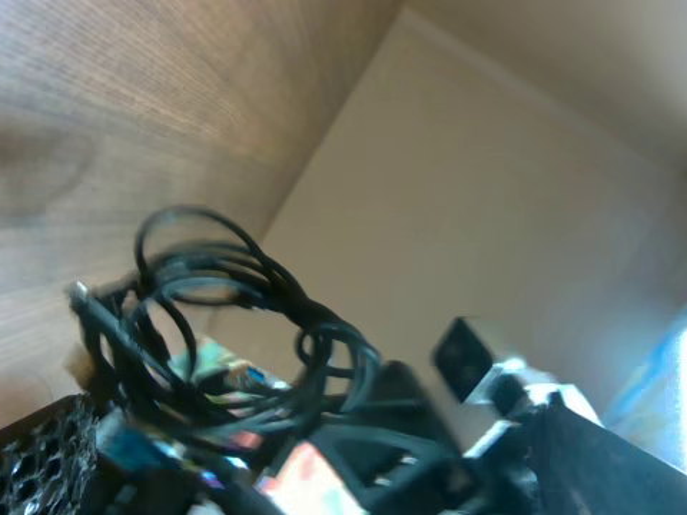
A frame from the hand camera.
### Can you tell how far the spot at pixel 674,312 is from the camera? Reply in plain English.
It's about 94.1 centimeters away.

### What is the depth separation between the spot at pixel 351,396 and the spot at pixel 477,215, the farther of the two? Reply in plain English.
Close to 67.8 centimeters.

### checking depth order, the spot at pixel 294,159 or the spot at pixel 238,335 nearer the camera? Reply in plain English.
The spot at pixel 294,159 is nearer the lens.

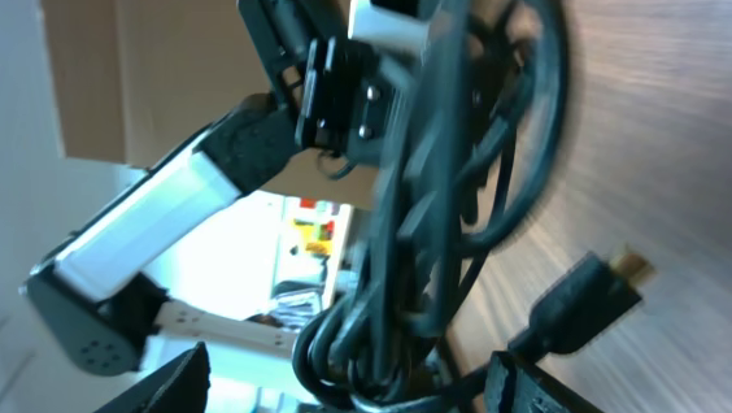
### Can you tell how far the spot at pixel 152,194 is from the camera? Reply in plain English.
It's about 33.6 centimeters away.

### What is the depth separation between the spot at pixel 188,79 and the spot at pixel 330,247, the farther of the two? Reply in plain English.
Close to 148.5 centimeters.

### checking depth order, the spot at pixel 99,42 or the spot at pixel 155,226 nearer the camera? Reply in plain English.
The spot at pixel 155,226 is nearer the lens.

